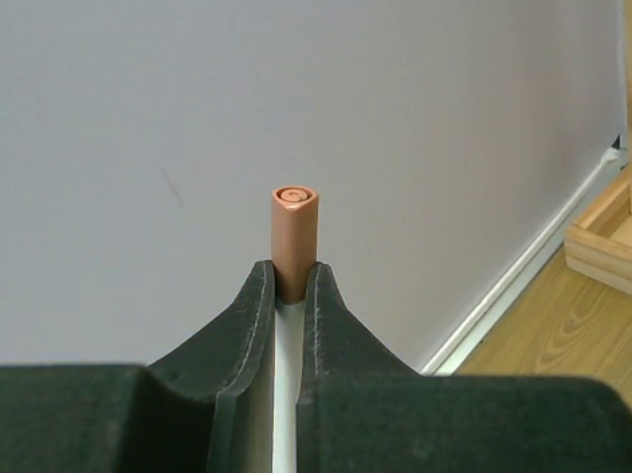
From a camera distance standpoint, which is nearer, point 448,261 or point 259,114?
point 259,114

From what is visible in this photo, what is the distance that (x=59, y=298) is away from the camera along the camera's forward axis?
0.997 feet

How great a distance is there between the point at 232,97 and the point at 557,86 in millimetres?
397

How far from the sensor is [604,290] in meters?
0.533

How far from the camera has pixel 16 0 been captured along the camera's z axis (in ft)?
0.806

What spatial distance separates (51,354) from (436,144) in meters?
0.340

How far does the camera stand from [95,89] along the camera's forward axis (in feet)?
0.917

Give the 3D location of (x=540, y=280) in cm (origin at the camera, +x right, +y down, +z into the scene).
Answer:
(24.3, 4.8, 57.0)

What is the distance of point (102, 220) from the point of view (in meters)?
0.305

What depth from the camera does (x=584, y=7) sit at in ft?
1.781

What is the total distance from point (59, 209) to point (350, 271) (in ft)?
0.779

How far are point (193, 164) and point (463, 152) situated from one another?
0.272 meters

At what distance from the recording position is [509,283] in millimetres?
587

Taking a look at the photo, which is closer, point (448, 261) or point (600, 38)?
point (448, 261)

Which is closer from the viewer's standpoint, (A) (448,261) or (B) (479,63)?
(B) (479,63)

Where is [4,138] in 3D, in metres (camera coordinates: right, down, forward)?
(-0.157, -0.049, 0.261)

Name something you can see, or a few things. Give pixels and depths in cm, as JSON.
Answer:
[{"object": "orange-brown cap", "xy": [294, 225], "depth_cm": 13.4}]

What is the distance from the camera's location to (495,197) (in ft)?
1.799
